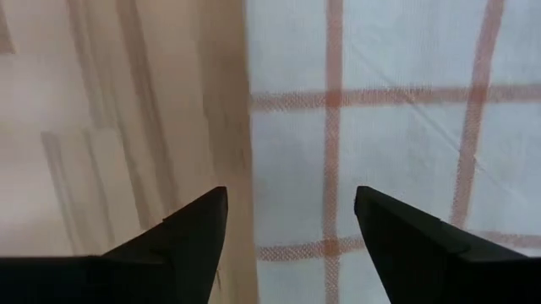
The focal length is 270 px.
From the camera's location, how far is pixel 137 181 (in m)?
0.13

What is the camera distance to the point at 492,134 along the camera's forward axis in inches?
4.33

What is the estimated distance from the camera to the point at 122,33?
0.386 ft

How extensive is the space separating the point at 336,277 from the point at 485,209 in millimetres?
73

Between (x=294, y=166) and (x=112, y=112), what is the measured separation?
88mm

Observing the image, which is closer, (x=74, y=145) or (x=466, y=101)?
(x=466, y=101)

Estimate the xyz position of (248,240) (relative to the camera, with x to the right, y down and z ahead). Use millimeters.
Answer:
(-10, 43, 135)

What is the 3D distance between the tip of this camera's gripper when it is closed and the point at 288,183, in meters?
0.02

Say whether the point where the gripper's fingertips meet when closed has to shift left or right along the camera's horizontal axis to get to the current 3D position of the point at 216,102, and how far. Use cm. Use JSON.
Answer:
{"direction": "left", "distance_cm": 3.3}

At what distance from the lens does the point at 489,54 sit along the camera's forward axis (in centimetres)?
10.3

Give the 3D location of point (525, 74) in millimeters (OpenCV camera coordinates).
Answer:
(97, -30, 103)

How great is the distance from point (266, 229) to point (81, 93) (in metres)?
0.11

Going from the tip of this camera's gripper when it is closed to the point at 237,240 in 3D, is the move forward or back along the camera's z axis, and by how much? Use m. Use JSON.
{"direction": "forward", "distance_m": 0.027}

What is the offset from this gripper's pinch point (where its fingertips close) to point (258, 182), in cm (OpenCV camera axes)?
(-1.5, -0.5, 1.8)

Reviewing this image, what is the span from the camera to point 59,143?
13.4 centimetres

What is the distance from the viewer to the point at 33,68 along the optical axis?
0.415 feet

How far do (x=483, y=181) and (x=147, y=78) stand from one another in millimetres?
152

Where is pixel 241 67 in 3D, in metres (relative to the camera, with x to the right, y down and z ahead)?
(-0.012, -0.036, 0.115)

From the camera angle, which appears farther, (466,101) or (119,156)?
(119,156)

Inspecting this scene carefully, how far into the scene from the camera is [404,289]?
7.6 cm

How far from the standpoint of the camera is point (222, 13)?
11.1 cm

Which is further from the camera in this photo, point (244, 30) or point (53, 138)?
point (53, 138)

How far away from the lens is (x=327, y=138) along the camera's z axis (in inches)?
4.65

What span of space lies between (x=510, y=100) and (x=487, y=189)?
3.7cm

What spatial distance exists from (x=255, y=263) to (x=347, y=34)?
0.372ft
